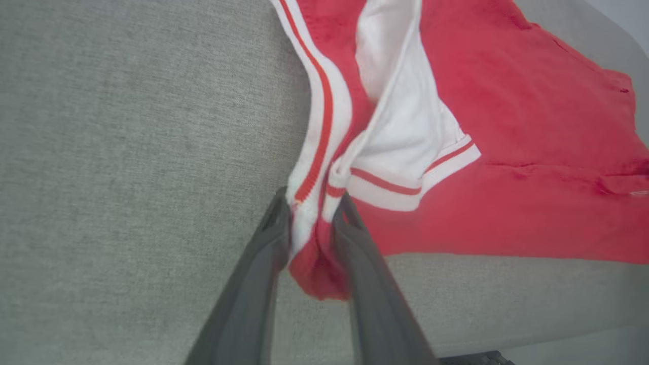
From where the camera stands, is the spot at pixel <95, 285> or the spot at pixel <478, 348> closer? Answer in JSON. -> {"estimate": "spot at pixel <95, 285>"}
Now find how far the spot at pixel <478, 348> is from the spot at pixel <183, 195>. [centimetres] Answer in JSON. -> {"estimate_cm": 23.7}
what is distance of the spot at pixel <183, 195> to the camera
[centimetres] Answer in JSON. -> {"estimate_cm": 12.9}
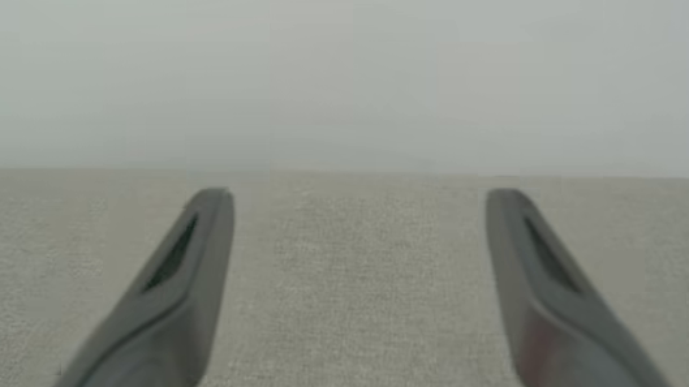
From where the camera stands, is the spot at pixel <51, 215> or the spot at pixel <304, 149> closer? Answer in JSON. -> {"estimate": "spot at pixel <51, 215>"}
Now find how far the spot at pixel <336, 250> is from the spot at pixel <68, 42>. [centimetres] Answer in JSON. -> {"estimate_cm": 43.9}
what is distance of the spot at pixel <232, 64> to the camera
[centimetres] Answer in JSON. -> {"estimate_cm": 66.0}
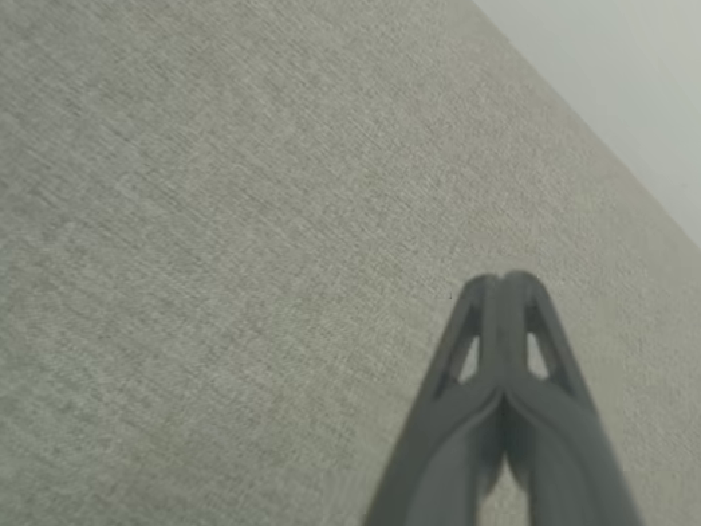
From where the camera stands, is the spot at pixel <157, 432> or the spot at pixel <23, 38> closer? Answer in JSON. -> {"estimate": "spot at pixel <157, 432>"}
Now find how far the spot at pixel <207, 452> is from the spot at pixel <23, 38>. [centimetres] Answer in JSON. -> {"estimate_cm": 12.3}
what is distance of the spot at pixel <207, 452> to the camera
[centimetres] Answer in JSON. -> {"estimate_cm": 18.1}
